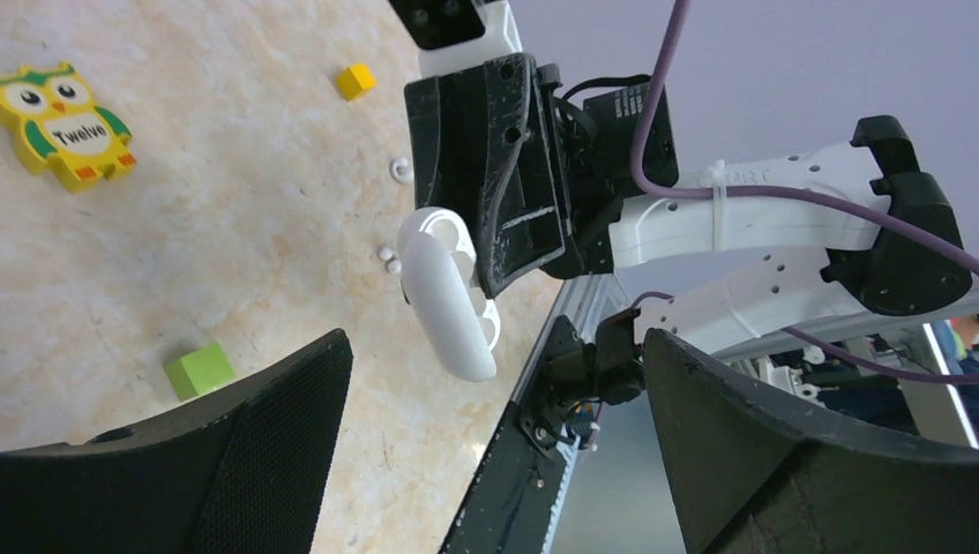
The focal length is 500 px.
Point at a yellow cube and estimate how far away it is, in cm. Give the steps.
Position in the image: (356, 80)
Edge pixels: (338, 92), (370, 71)
Apparent span = sqrt((370 - 338)^2 + (92 - 71)^2) = 38 px
True span ≈ 3.8 cm
Depth = focal length * true span / apparent span = 500 * 3.8 / 38 = 50.0 cm
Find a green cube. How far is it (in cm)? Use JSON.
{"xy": [200, 369], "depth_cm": 29.8}
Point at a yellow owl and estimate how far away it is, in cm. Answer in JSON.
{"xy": [67, 107], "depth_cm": 29.1}
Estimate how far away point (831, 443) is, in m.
0.068
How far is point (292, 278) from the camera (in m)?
0.395
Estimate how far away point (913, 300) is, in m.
0.358
